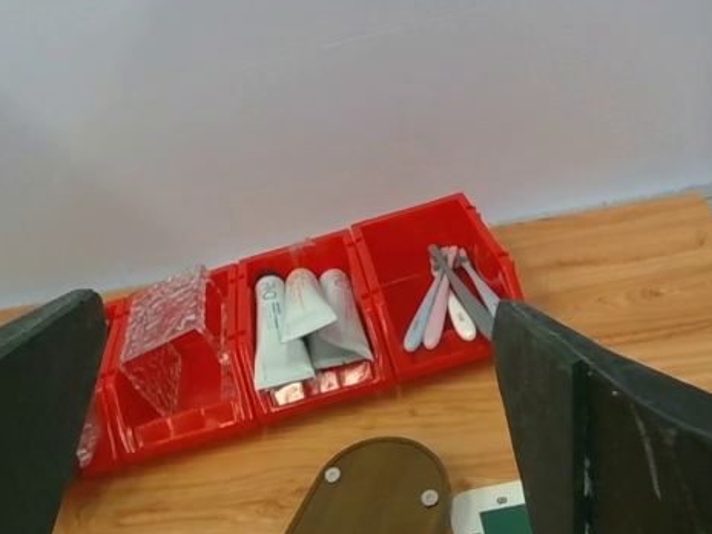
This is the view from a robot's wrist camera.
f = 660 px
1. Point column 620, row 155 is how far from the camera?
28.5 in, roughly.
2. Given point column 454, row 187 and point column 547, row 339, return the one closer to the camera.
Point column 547, row 339.
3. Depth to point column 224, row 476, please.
Somewhere near 21.8 in.
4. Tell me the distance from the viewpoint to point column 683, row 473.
The camera is 2.8 in from point column 683, row 473.
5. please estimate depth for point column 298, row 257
26.5 in.
